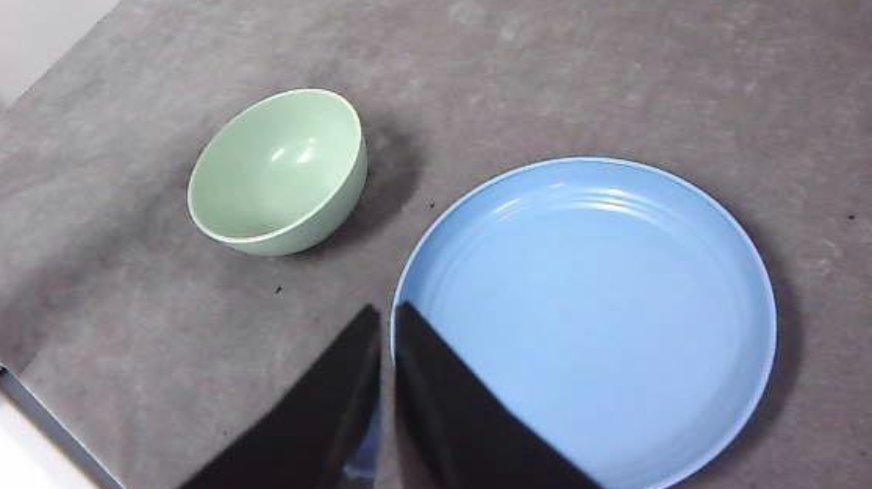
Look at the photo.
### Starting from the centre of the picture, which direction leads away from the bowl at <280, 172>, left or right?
right

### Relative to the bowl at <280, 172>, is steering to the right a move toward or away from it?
away from

